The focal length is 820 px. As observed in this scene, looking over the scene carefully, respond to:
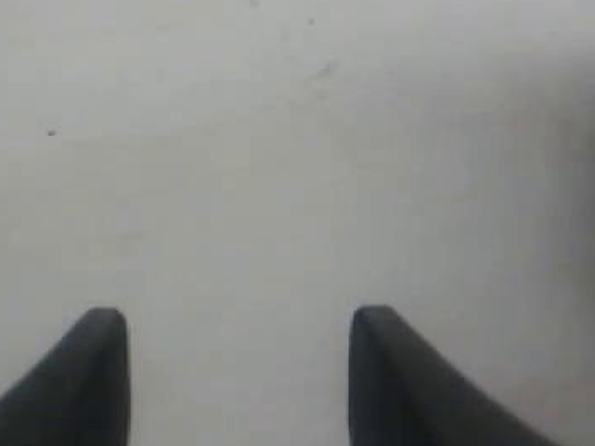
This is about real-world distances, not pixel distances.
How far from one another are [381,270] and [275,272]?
0.099 ft

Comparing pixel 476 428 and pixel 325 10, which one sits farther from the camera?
pixel 325 10

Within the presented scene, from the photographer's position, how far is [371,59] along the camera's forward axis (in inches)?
9.45

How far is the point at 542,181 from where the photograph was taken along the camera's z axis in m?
0.248

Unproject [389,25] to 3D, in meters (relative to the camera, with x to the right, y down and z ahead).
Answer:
(0.027, -0.058, 0.243)

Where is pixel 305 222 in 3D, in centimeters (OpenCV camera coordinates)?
(0.2, 0.0, 22.9)

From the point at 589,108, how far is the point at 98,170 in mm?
147

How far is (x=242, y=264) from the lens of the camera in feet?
0.731

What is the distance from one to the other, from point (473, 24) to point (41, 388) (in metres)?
0.190

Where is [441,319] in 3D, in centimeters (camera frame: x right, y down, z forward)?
(4.0, 2.7, 23.5)

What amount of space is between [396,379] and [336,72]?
14.5 centimetres

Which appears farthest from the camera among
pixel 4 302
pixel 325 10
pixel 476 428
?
pixel 325 10

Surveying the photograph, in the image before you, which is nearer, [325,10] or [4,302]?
[4,302]

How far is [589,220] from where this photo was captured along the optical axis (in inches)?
9.84

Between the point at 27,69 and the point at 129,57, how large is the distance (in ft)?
0.089

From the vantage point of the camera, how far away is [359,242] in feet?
0.761

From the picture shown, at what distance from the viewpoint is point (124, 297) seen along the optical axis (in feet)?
0.702

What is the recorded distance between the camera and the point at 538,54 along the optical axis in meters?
0.253

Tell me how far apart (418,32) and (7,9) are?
11.6 cm

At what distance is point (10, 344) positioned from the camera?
0.205 meters

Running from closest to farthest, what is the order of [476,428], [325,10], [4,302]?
[476,428] → [4,302] → [325,10]

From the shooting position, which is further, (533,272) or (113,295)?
(533,272)

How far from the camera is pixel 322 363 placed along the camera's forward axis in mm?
225
